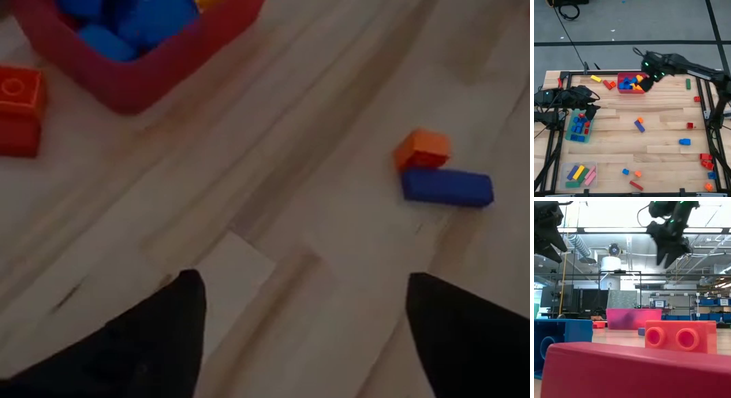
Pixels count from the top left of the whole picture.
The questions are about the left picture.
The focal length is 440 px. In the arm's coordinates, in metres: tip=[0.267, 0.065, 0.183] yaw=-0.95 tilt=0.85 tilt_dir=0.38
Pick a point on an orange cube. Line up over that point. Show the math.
Orange cube: at (423, 148)
Spot straight below the gripper: (213, 384)
Gap right in the image ~ 0.148 m
Gap up in the image ~ 0.171 m
Image right, in the arm's axes = (cos(yaw), sin(yaw)) = (cos(-0.95), sin(-0.95)) = (0.582, -0.813)
Image up, in the arm's axes = (-sin(yaw), cos(yaw)) = (0.813, 0.582)
Move = gap right * image right + gap up * image up = 0.148 * (0.582, -0.813) + 0.171 * (0.813, 0.582) = (0.225, -0.021) m
Target = tip + move = (0.267, 0.065) + (0.225, -0.021) = (0.492, 0.044) m
Length of the move = sqrt(0.225**2 + (-0.021)**2) = 0.226 m
Already lined up (within 0.02 m)? 0.226 >= 0.02, so no
